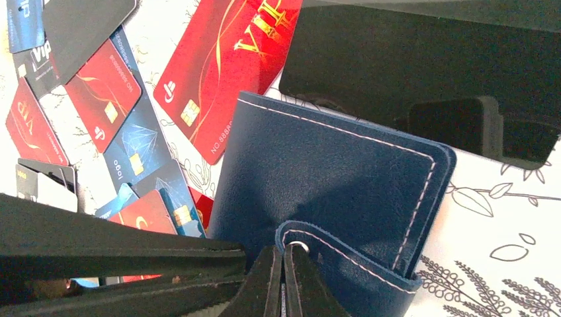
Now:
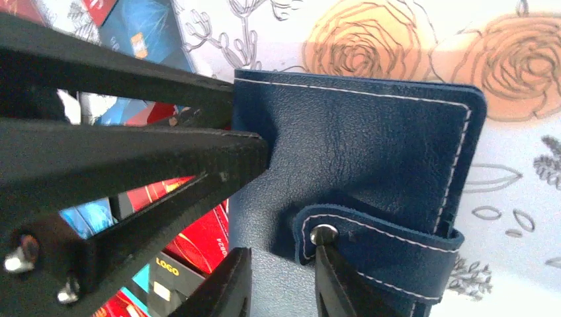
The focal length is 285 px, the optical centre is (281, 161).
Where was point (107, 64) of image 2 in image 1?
moved
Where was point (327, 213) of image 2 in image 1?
moved
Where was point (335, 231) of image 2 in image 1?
moved
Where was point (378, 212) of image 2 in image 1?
moved
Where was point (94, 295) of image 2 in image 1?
moved
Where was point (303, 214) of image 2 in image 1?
moved
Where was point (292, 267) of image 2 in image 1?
out of view
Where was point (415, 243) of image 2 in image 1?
moved
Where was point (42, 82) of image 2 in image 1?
moved
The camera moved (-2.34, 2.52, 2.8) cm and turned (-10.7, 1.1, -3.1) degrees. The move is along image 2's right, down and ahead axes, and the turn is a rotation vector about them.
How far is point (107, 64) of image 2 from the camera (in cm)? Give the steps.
Same point in image 1: it moved, so can't triangulate
Depth ≈ 7.3 cm
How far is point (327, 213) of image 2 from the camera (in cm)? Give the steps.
Same point in image 1: it moved, so can't triangulate
Depth ≈ 8.2 cm
